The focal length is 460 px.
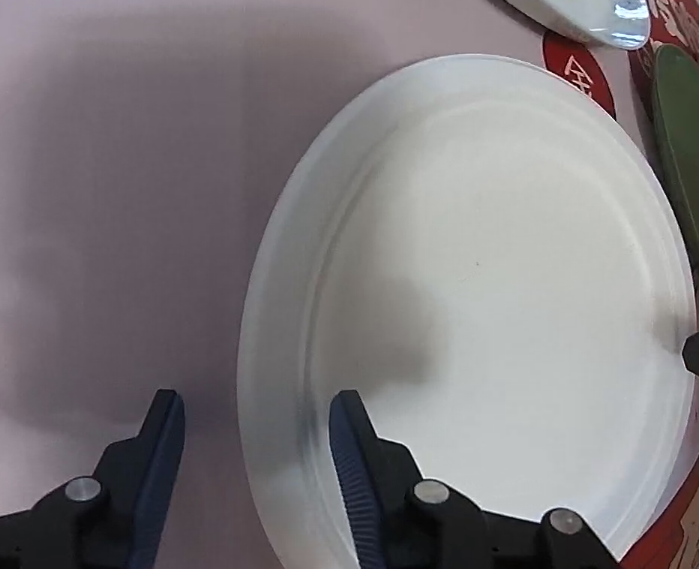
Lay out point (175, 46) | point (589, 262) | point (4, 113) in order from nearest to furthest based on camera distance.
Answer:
point (4, 113) < point (175, 46) < point (589, 262)

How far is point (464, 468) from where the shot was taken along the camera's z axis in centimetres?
14.7

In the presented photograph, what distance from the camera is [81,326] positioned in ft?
0.35

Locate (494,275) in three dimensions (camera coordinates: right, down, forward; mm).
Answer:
(52, -3, 158)

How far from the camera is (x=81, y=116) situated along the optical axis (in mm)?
112

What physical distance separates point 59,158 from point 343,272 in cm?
9.0

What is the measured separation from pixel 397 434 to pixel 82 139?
0.426 feet

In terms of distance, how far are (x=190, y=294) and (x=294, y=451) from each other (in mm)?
51

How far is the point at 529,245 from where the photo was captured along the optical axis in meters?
0.17

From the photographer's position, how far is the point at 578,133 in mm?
178

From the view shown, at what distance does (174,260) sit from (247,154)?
3.8 cm

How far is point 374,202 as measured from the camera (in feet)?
0.47

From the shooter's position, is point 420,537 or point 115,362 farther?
point 115,362

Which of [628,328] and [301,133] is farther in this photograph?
[628,328]

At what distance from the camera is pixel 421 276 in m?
0.15

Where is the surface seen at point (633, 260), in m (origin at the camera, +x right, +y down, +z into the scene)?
(0.139, -0.011, 0.193)

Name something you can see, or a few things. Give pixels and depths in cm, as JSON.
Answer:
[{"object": "large white plate", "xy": [479, 305], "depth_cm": 15.4}, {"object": "pink table", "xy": [104, 79], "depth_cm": 11.6}]

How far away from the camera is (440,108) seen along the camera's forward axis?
15.4cm
